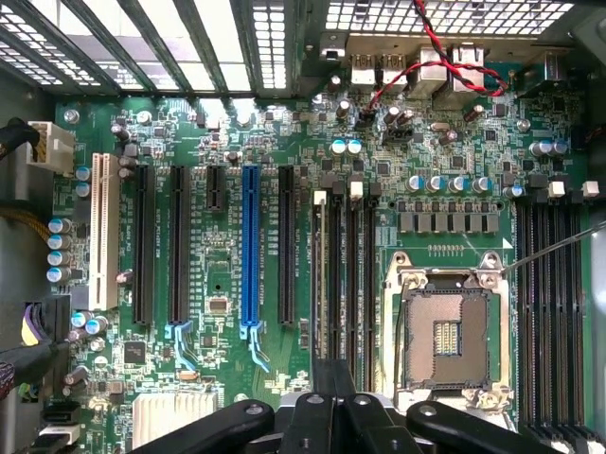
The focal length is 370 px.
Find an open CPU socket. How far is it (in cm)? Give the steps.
Position in the image: (445, 331)
Edge pixels: (383, 332), (508, 330)
Size in the image = sqrt((508 - 383)^2 + (332 - 330)^2) = 125 px
Physical size ≈ 7.7 cm
Distance from the camera = focal length * physical size / size in the image = 370 * 7.7 / 125 = 22.8 cm
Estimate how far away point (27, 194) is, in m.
0.202
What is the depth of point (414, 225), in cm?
22.1
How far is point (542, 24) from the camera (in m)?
0.180
